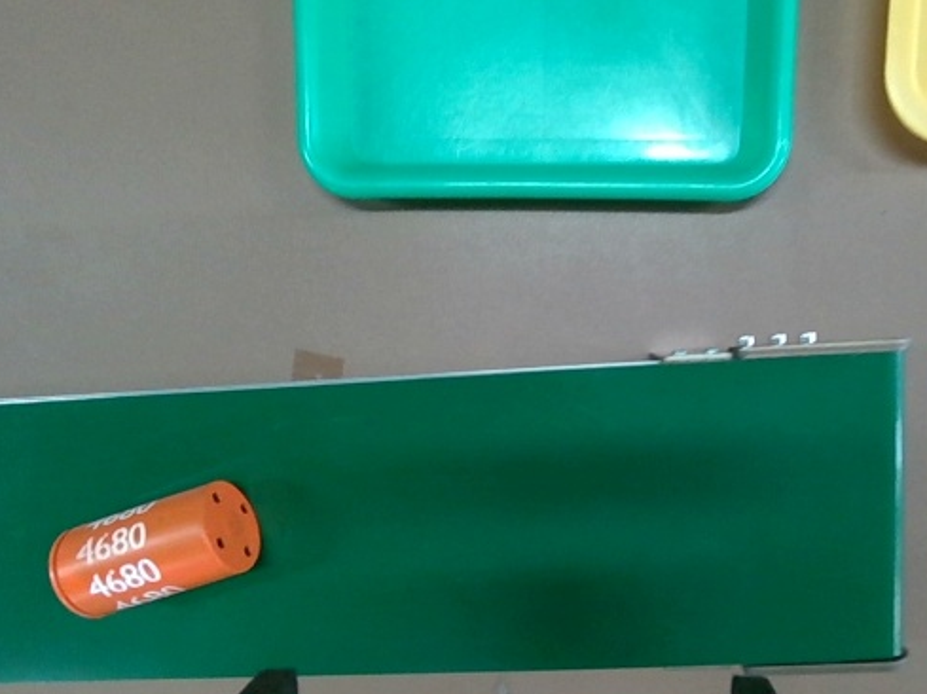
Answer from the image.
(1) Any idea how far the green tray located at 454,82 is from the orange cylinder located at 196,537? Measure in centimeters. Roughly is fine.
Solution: Estimated: 27 cm.
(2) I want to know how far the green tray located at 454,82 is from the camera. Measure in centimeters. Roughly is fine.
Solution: Somewhere near 39 cm.
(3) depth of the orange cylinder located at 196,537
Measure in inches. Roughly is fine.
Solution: Approximately 13 in.
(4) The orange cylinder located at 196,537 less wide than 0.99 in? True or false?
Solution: False.
